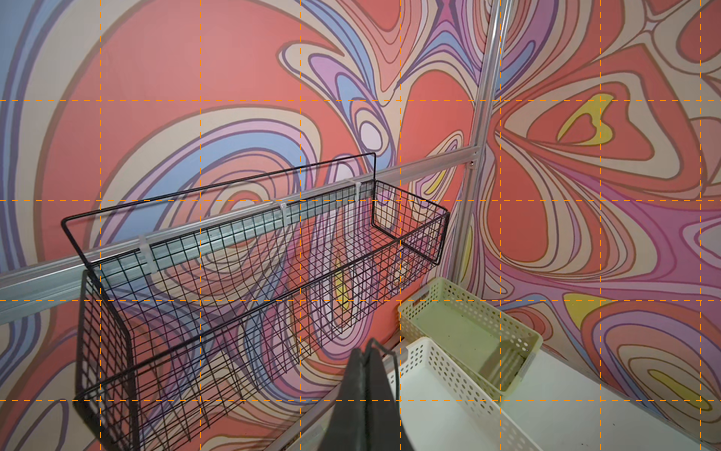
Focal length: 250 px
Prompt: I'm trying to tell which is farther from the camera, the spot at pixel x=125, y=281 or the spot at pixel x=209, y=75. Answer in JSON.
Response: {"value": "spot at pixel x=209, y=75"}

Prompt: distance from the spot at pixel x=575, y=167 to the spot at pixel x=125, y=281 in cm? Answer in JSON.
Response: {"value_cm": 80}

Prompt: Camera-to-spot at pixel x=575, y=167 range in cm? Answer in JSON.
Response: {"value_cm": 56}

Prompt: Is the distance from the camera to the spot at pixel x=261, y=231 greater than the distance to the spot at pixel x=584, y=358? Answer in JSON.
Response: {"value": false}

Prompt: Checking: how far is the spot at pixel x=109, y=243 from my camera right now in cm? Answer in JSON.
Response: {"value_cm": 27}

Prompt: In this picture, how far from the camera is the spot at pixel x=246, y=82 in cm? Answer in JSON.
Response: {"value_cm": 32}

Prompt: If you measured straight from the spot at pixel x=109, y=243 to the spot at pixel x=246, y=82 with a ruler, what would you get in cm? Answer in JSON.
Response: {"value_cm": 23}

